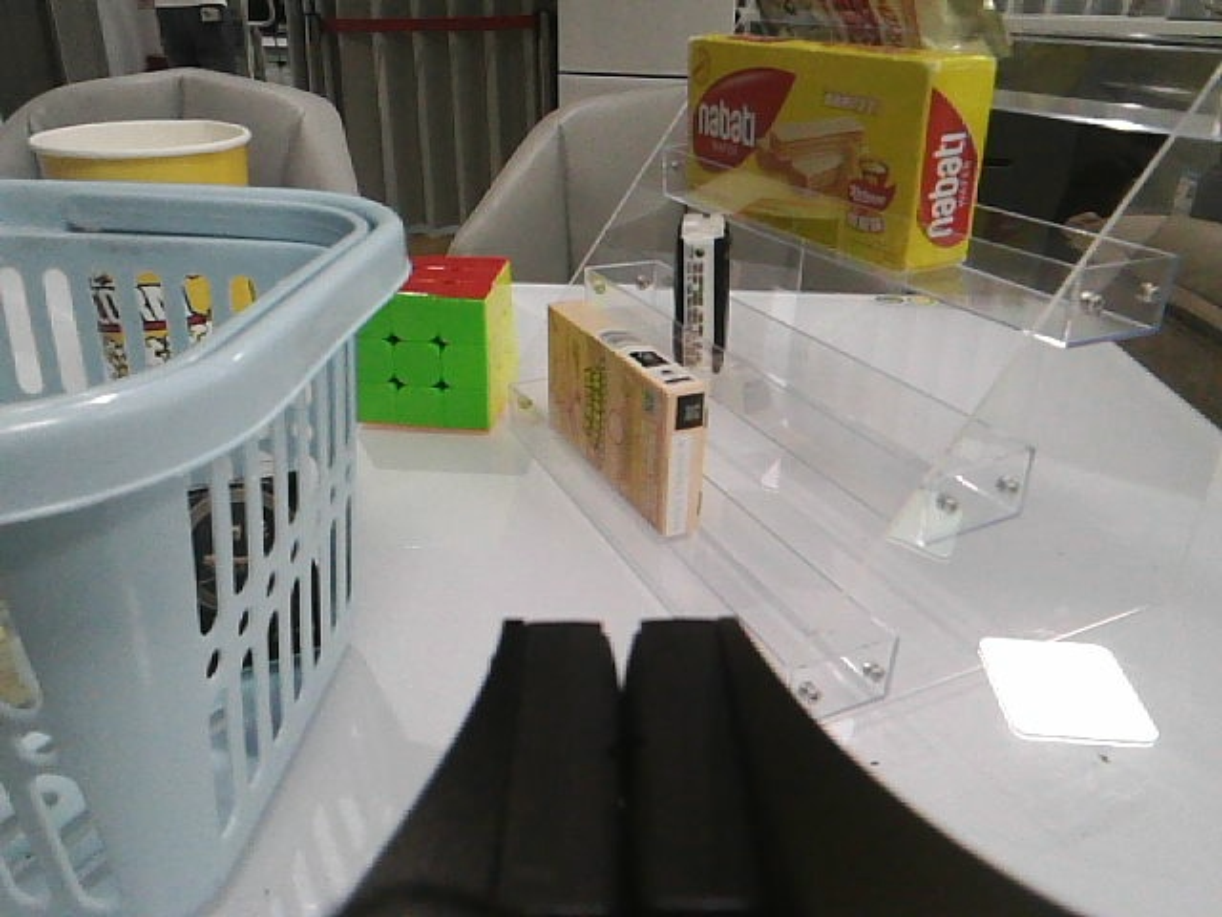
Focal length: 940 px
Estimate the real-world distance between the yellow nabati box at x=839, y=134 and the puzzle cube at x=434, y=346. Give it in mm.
270 mm

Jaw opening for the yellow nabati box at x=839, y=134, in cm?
9 cm

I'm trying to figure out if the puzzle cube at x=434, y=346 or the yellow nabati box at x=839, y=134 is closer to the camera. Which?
the yellow nabati box

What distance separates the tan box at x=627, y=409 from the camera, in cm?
51 cm

